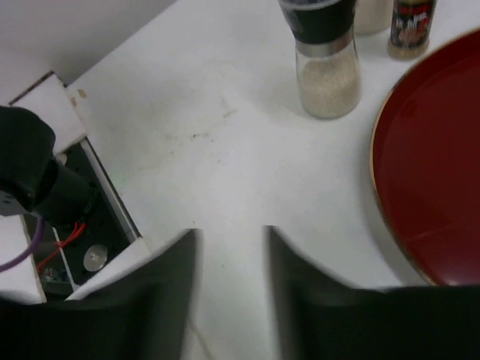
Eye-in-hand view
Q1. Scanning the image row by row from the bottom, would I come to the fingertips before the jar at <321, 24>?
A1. Yep.

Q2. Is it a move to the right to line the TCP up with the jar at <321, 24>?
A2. yep

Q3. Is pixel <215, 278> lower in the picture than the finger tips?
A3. Yep.

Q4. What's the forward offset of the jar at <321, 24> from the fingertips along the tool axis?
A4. About 6.5 inches.

